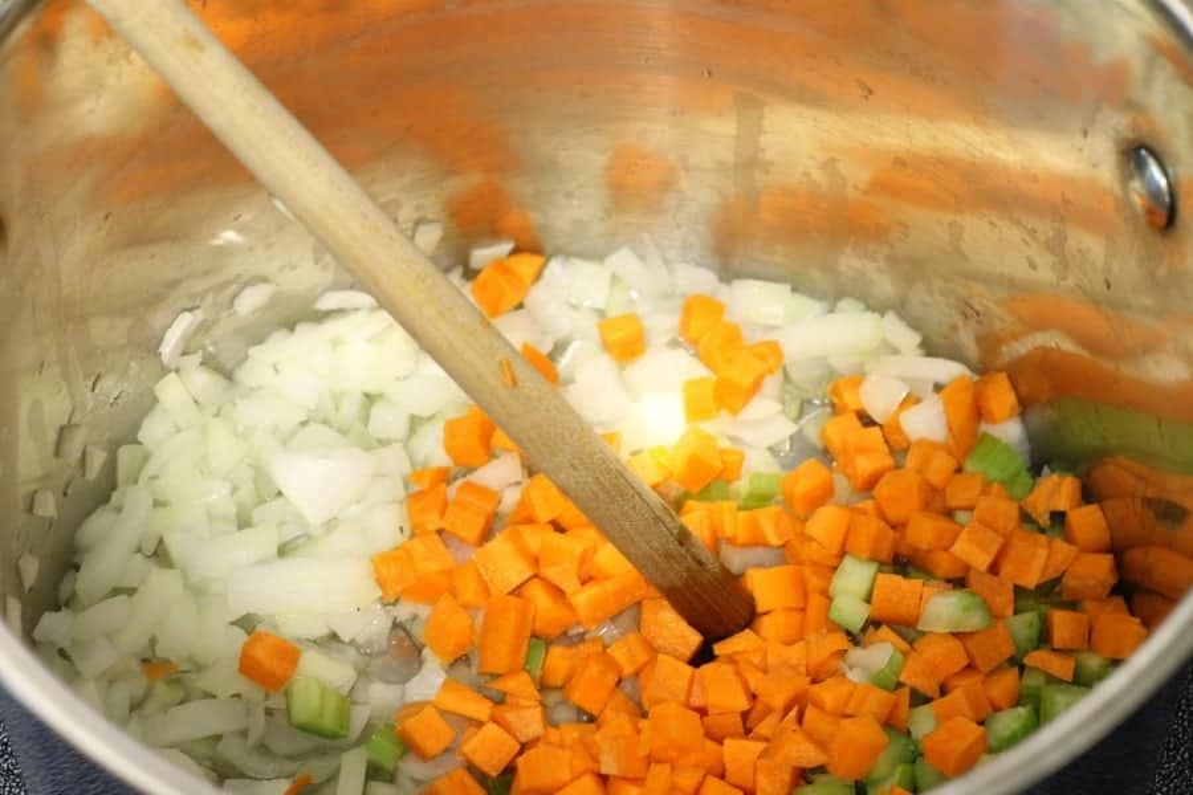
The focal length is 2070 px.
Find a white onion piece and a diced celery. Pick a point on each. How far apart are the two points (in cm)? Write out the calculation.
White onion piece: at (919, 369), depth: about 41.1 cm
Diced celery: at (955, 612), depth: about 37.5 cm
Offset across the image: about 4.5 cm
Depth offset = 41.1 - 37.5 = 3.6 cm
Distance = sqrt(offset across the image^2 + depth offset^2) = sqrt(4.5^2 + 3.6^2) = 5.8 cm
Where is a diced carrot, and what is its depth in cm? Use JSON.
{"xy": [607, 598], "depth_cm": 38.0}
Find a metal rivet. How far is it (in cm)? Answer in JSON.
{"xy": [1149, 187], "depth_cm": 34.3}
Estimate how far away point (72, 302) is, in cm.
37.0
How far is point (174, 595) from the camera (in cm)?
38.1
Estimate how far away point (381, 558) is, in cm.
38.6
